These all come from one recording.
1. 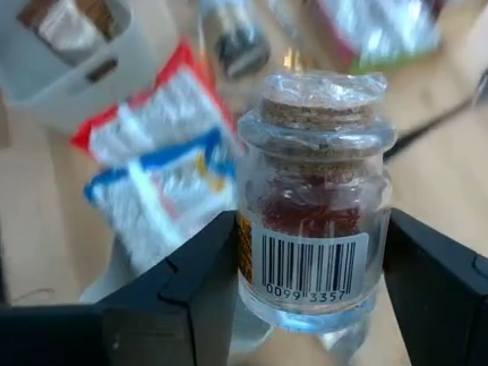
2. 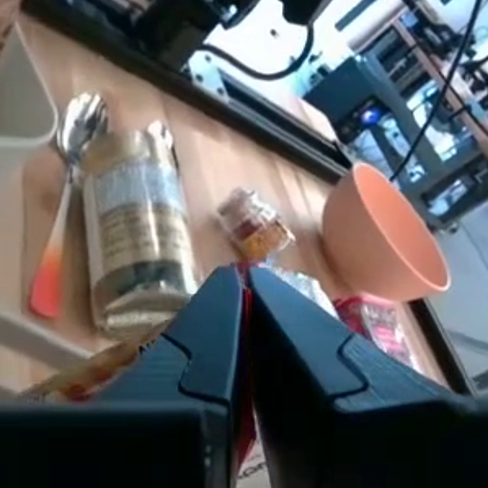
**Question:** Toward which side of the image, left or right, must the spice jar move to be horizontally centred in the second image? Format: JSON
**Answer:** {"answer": "right"}

